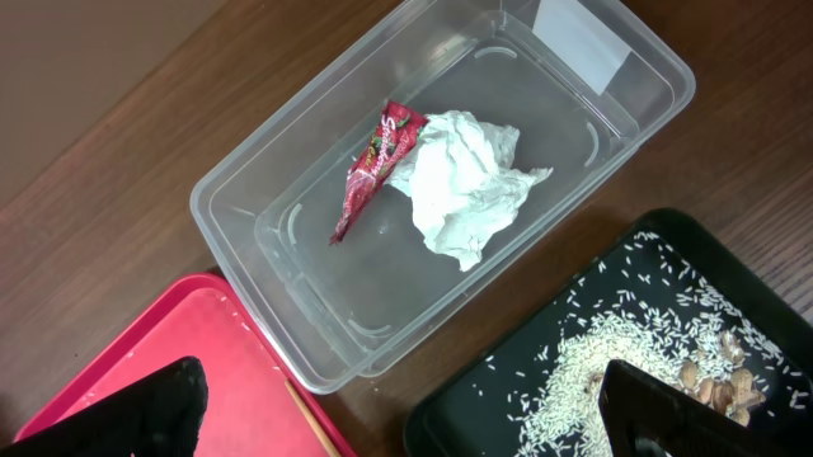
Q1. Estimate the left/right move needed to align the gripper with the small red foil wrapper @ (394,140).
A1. The off-center distance of the small red foil wrapper from the gripper centerline is 0.9cm to the left.

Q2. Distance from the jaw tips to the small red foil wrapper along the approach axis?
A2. Moving straight along its axis, the tool tip reaches the level of the small red foil wrapper after 28.2cm.

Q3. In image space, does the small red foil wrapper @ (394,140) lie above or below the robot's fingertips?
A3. The small red foil wrapper @ (394,140) appears above the robot's fingertips in the photo.

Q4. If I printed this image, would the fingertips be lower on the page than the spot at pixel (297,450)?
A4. No.

